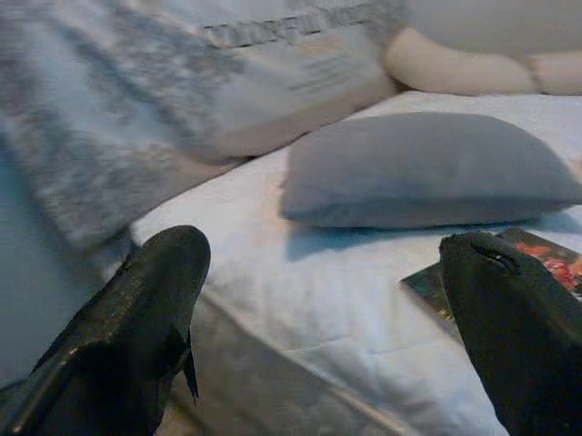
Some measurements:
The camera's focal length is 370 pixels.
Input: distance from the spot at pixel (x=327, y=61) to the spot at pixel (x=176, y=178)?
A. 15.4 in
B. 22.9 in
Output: B. 22.9 in
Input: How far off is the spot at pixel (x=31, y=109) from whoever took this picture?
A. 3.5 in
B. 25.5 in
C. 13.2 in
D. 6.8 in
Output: B. 25.5 in
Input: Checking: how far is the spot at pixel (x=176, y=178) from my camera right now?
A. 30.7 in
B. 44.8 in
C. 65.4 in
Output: A. 30.7 in
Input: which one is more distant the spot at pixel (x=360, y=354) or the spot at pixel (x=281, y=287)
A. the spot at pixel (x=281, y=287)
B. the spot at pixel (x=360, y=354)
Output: A. the spot at pixel (x=281, y=287)
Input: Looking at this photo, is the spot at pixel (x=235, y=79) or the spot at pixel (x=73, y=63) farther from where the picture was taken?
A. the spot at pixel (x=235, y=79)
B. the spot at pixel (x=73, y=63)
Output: A. the spot at pixel (x=235, y=79)
